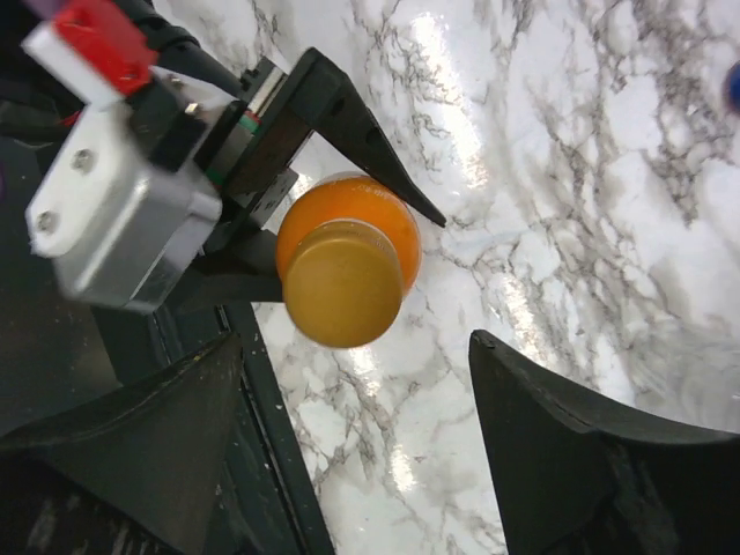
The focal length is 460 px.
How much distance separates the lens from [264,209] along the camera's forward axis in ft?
0.761

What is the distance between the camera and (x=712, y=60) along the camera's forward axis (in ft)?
1.131

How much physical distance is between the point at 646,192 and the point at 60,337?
0.563 meters

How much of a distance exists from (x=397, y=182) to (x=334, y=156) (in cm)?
19.9

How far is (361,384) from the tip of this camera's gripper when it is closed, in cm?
28.1

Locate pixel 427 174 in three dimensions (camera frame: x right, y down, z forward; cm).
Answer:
(4.6, -9.0, 38.7)

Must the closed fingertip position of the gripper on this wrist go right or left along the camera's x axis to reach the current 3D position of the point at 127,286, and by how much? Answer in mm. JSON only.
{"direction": "left", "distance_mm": 59}

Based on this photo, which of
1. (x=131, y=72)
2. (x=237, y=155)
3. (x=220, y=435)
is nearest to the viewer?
(x=131, y=72)

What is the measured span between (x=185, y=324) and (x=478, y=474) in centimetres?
31.0

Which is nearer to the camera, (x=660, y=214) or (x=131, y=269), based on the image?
(x=131, y=269)

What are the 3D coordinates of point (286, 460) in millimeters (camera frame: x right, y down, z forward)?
(-87, 181, 453)

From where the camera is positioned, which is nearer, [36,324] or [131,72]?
[131,72]

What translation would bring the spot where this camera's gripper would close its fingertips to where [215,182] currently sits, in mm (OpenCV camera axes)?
(-51, -55, 15)

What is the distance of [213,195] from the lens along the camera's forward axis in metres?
0.124

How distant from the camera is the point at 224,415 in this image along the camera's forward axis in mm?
130

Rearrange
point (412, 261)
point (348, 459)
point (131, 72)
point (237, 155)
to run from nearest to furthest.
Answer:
point (131, 72)
point (237, 155)
point (412, 261)
point (348, 459)

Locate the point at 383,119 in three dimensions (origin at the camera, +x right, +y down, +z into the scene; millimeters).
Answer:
(9, -137, 387)

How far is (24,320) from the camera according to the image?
1.517ft

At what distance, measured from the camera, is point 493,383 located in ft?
0.385

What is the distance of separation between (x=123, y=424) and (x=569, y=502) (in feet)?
0.249

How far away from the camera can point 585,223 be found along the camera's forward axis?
37.3 cm

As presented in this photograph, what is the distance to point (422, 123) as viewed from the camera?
38.2cm

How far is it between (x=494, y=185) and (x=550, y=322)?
4.95 inches

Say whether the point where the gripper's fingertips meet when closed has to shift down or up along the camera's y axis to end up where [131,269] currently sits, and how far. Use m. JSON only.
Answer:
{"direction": "up", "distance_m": 0.022}

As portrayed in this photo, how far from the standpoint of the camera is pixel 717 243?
36.0 cm

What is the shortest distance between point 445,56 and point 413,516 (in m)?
0.413

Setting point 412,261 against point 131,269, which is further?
point 412,261
